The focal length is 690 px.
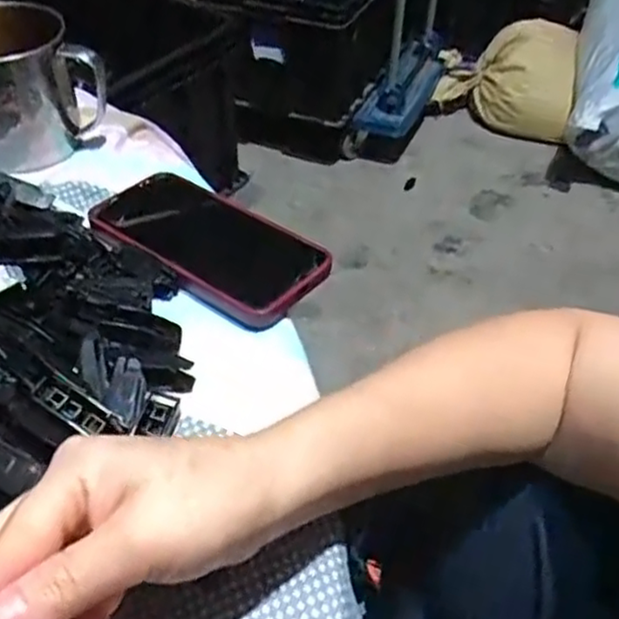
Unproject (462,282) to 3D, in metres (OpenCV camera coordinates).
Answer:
(0.377, -0.067, 1.701)

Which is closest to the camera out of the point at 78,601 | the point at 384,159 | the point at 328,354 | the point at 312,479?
the point at 78,601

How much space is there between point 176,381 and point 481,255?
1.501 m

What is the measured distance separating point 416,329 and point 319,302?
234 mm

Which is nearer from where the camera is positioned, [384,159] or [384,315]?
[384,315]

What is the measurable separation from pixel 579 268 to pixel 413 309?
48.7 cm

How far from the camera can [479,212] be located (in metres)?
1.883

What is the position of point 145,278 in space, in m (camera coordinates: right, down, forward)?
(-0.099, -0.019, 0.412)

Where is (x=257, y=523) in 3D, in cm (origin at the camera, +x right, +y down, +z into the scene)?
(-1.7, 7.2, 22.7)

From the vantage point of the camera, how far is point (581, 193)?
1914 mm

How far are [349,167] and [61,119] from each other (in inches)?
62.68

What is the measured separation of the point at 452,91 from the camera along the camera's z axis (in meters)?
2.214

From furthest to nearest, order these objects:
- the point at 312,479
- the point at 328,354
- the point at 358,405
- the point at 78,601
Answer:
the point at 328,354 > the point at 358,405 > the point at 312,479 > the point at 78,601

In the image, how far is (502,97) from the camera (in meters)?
2.150

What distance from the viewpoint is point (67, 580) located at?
208mm

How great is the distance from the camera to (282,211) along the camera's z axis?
1814 mm

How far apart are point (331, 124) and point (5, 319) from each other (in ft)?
5.537

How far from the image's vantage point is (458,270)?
1719 mm

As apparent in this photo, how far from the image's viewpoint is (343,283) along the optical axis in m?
1.588

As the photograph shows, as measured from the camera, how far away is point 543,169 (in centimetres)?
213.1

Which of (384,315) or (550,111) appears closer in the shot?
(384,315)

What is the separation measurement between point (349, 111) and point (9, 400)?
5.620 feet

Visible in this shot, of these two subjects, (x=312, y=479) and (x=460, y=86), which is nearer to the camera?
(x=312, y=479)
